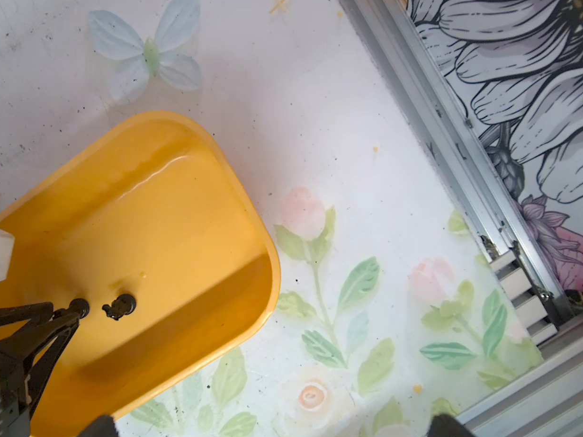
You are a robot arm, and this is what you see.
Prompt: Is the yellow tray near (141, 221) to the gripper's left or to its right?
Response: From what I can see, left.

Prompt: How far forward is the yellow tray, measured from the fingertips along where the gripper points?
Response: 21.3 cm in the pointing direction.

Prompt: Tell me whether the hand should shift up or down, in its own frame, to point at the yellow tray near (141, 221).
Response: Move the gripper down.

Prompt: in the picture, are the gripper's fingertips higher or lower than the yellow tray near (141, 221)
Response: The gripper's fingertips are lower in the picture.

